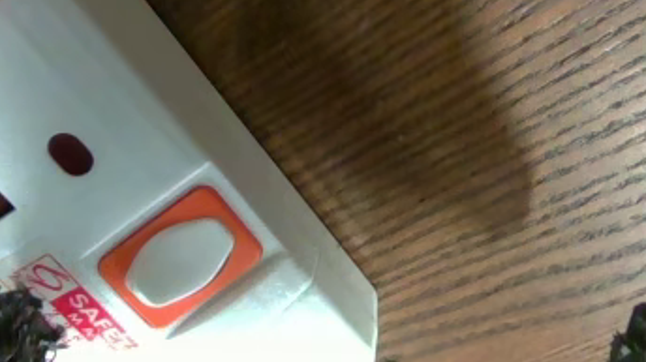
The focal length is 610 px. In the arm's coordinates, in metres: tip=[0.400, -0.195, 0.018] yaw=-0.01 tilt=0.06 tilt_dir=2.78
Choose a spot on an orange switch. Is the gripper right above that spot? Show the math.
Orange switch: pixel (177, 261)
Spot straight below the gripper: (338, 294)
Offset right in the picture ≈ -0.024 m
Offset up in the picture ≈ 0.011 m
Picture right, in the arm's axes = (cos(yaw), sin(yaw)) = (cos(-0.01), sin(-0.01)) = (1.000, -0.010)
Picture up, in the arm's axes = (-sin(yaw), cos(yaw)) = (0.010, 1.000)
Move = offset right × picture right + offset up × picture up = -0.024 × (1.000, -0.010) + 0.011 × (0.010, 1.000) = (-0.024, 0.011) m
New position = tip + move = (0.400, -0.195) + (-0.024, 0.011) = (0.376, -0.184) m
Distance to move = √((-0.024)² + 0.011²) = 0.026 m
Lined up (within 0.02 m)? 0.026 ≥ 0.02, so no
